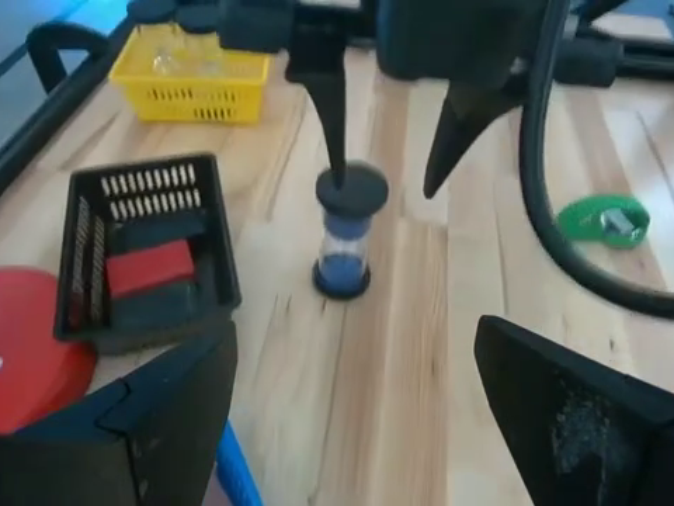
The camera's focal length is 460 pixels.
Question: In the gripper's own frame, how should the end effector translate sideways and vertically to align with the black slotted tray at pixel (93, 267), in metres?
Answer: 0.18 metres left, 0.07 metres down

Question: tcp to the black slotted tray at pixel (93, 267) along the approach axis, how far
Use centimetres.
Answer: about 21 centimetres

